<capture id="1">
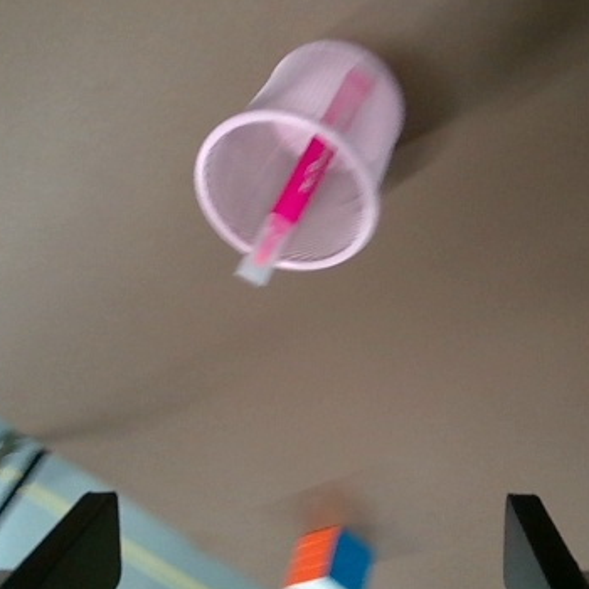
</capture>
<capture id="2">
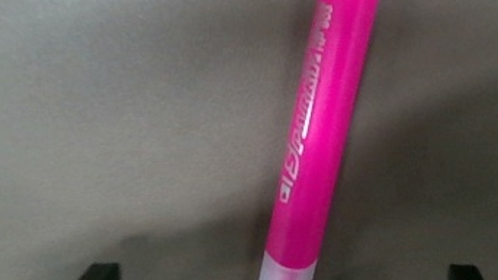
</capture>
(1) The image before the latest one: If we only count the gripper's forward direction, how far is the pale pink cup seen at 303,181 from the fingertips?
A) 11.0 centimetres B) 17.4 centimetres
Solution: B)
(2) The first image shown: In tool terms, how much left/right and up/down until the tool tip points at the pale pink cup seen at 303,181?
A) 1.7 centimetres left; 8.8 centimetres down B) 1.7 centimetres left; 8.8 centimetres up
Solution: B)
